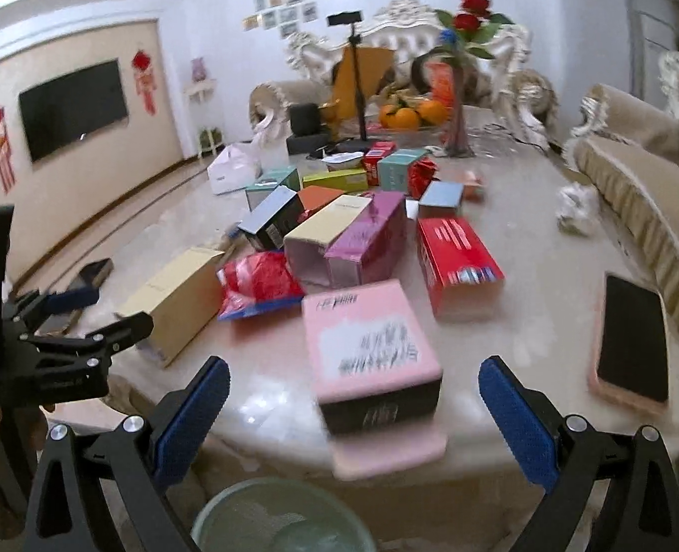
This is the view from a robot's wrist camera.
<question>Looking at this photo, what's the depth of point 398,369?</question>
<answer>Roughly 14.0cm.</answer>
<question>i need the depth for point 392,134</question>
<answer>I'd estimate 65.2cm.</answer>
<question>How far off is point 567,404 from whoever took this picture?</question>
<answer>That's 14.1cm.</answer>
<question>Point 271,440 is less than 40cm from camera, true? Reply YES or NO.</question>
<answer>YES</answer>
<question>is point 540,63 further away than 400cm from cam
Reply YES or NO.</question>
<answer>NO</answer>
